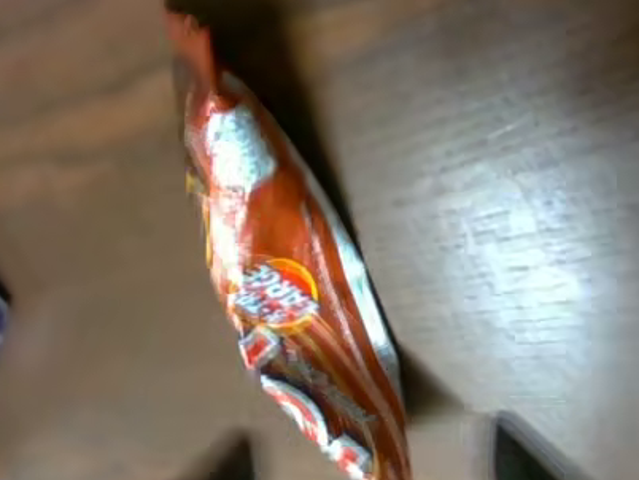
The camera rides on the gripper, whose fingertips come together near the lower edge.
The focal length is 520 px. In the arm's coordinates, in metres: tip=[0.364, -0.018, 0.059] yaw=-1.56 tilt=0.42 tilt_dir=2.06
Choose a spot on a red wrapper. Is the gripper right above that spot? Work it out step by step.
Red wrapper: at (286, 266)
Going straight down, the gripper lands at: (452, 254)
Gap right in the image: about -0.043 m
Gap up in the image: about 0.000 m
Image right, in the arm's axes = (cos(yaw), sin(yaw)) = (cos(-1.56), sin(-1.56)) = (0.011, -1.000)
Image up, in the arm's axes = (-sin(yaw), cos(yaw)) = (1.000, 0.011)
Move = gap right * image right + gap up * image up = -0.043 * (0.011, -1.000) + 0.000 * (1.000, 0.011) = (0.000, 0.043) m
New position = tip + move = (0.364, -0.018) + (0.000, 0.043) = (0.364, 0.025) m
Distance to move = sqrt(0.000^2 + 0.043^2) = 0.043 m
Lined up (within 0.02 m)? 0.043 >= 0.02, so no
